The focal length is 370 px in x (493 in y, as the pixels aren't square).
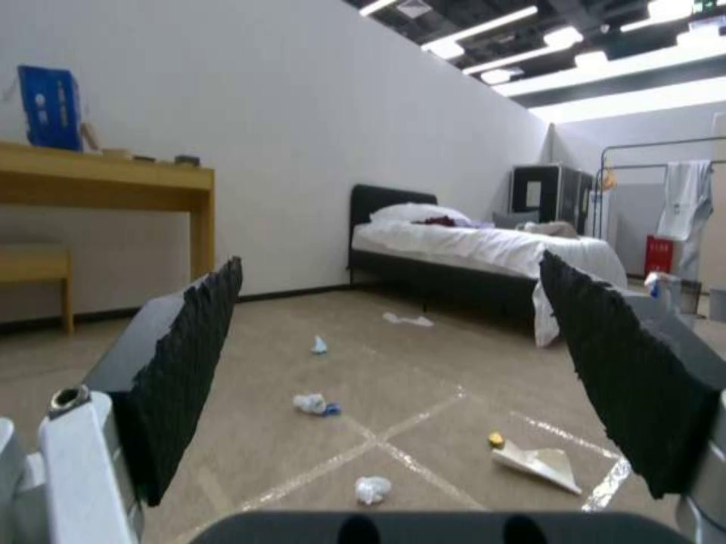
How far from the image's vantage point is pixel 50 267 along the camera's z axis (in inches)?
80.03

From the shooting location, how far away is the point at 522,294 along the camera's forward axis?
8.245ft

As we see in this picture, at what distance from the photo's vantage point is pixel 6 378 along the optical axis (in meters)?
1.591

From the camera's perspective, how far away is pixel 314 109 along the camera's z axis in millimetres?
3400

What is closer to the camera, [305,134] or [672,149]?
[305,134]

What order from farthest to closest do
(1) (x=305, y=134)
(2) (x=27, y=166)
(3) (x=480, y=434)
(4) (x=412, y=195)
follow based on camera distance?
1. (4) (x=412, y=195)
2. (1) (x=305, y=134)
3. (2) (x=27, y=166)
4. (3) (x=480, y=434)

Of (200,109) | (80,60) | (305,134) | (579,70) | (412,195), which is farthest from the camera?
(579,70)

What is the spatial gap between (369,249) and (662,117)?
523.5cm

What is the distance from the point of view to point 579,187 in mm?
5664

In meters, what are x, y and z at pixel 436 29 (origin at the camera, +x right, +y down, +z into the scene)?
(1.415, -3.522, 7.053)

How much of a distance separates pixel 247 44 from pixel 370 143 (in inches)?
56.50

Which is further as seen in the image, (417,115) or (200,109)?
(417,115)

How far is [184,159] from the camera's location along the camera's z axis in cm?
253.1

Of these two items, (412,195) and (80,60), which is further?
(412,195)

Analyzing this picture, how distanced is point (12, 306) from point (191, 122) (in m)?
1.369

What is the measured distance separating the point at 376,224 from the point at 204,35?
1871 mm

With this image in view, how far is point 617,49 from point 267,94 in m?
7.331

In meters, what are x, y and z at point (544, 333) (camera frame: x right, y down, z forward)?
(1.161, 0.292, 2.351)

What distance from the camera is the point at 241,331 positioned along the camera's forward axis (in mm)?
2397

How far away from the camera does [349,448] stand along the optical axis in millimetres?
1261

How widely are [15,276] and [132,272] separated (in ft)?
2.091

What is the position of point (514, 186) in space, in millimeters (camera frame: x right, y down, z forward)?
(2386, -1029, 5780)

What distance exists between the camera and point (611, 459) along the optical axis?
1.264 metres
